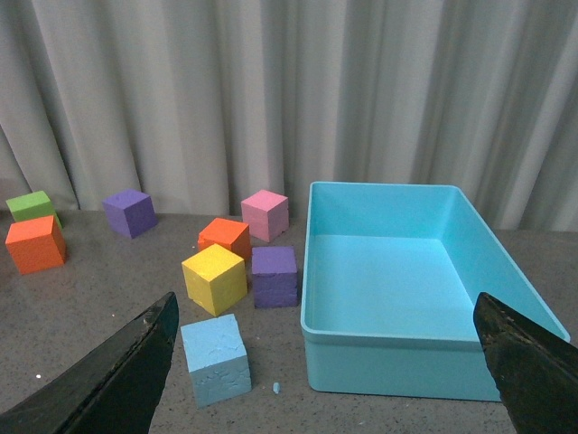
Prompt: Depth to the point at (471,290), please. Roughly is fine. Don't use digits.
Response: four hundred ninety-five millimetres

Prompt: How far away does the point at (541,341) sit from the point where this was shot? Roughly is fine. Don't use digits.
Response: seventy-seven millimetres

Prompt: Depth estimate for the point at (302,235), please. Roughly is fine. Don't use digits.
Response: six hundred fifty-nine millimetres

